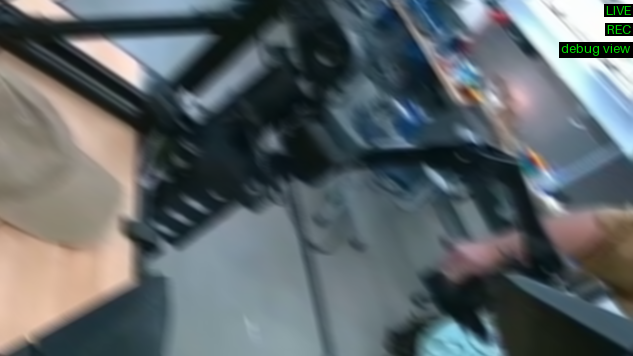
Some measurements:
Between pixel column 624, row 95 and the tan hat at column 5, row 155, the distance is 5.69 metres.
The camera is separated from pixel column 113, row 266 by 0.60 metres.
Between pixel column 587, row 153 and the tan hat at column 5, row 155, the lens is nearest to the tan hat at column 5, row 155.
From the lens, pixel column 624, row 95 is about 5.13 metres away.
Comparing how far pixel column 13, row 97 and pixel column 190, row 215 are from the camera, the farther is pixel column 190, row 215.
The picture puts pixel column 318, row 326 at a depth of 2.77 metres.
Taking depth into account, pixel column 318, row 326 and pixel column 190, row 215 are 1.96 metres apart.
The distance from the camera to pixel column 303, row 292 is 2.85 metres.
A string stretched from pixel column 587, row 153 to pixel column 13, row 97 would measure 5.43 metres.
